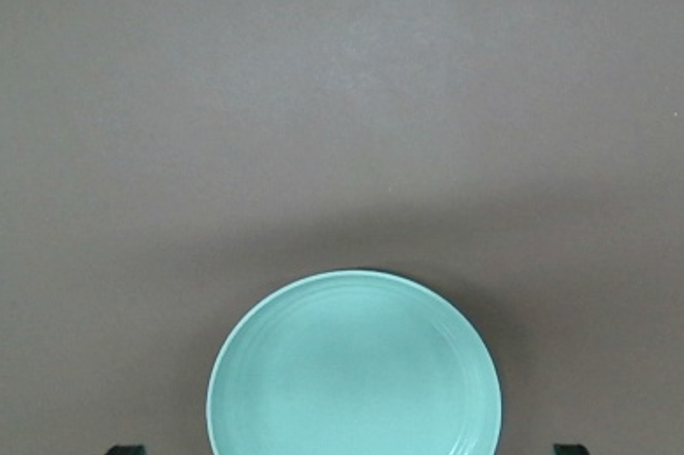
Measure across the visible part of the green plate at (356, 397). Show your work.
Actual span ≈ 19.6 cm
Edge pixels: (208, 410), (500, 410)
Apparent span = 500 - 208 = 292 px
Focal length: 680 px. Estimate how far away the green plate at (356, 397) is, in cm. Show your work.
Depth = focal length · actual span / apparent span = 680 · 19.6 / 292 = 45.6 cm
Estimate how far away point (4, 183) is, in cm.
46.0
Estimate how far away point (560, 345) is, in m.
0.48
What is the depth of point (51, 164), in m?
0.46
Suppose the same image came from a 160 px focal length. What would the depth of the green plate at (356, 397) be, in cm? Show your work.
Depth = focal length · actual span / apparent span = 160 · 19.6 / 292 = 10.7 cm
